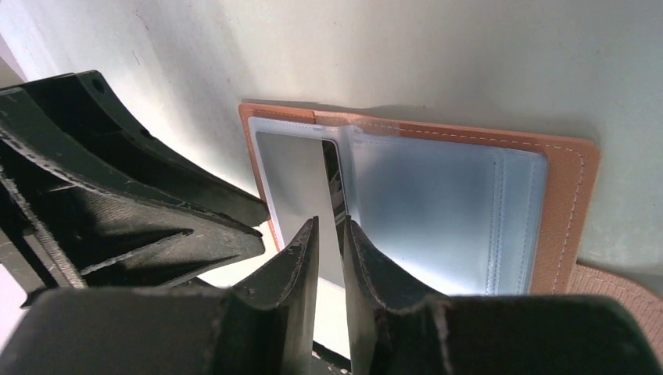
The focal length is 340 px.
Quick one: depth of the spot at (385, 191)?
13.8 centimetres
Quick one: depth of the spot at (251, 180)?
21.7 centimetres
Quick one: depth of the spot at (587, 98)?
8.5 centimetres
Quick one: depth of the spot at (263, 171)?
19.0 centimetres
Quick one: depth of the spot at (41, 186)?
13.4 centimetres
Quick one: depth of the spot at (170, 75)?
22.8 centimetres
